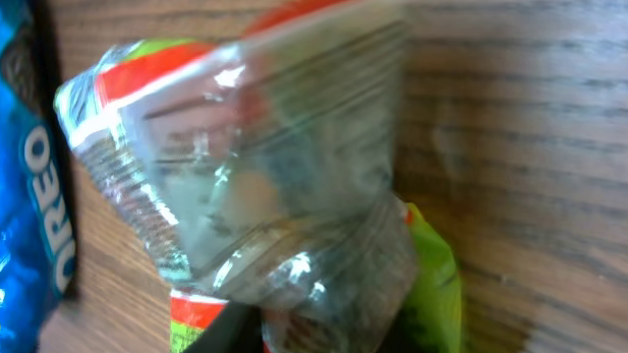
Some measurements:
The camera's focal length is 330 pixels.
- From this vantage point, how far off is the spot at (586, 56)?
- It's about 7 centimetres away.
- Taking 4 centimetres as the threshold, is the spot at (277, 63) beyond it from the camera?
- yes
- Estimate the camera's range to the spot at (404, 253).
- Around 8 centimetres.
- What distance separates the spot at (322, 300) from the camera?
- Depth: 7 centimetres.
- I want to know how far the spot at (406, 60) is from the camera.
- 8 centimetres from the camera.
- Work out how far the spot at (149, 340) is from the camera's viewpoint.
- Estimated at 16 centimetres.
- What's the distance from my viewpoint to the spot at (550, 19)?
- The depth is 7 centimetres.
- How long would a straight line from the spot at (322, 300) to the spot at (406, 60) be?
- Around 6 centimetres.
